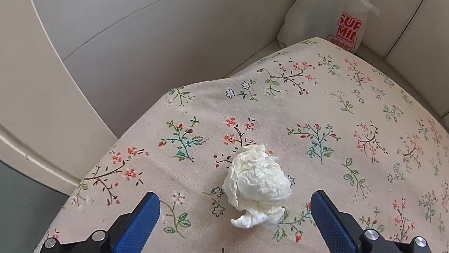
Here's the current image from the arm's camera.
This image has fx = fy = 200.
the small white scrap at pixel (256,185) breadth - 4.6 cm
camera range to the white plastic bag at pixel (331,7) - 44.2 cm
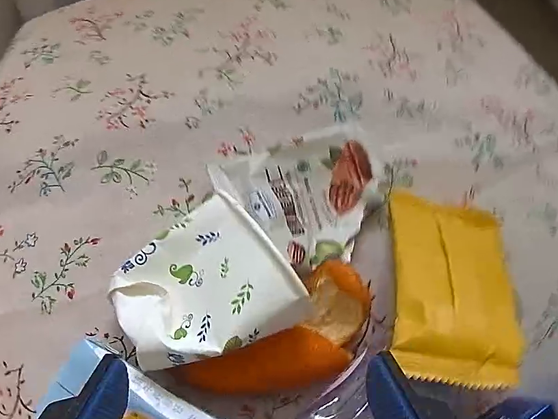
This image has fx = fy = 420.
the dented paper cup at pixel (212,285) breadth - 7.5 cm
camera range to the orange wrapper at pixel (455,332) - 16.0 cm
